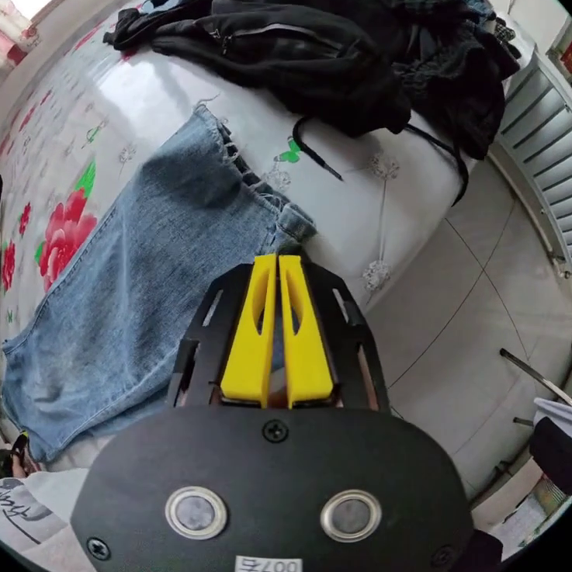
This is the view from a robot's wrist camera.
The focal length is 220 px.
point x=457, y=236 observed depth - 975 mm
nearer to lens (point x=82, y=233 / point x=442, y=362) - Point x=82, y=233
larger camera distance point x=369, y=107 or point x=220, y=117 - Point x=220, y=117
point x=280, y=144 depth from viewpoint - 222 mm
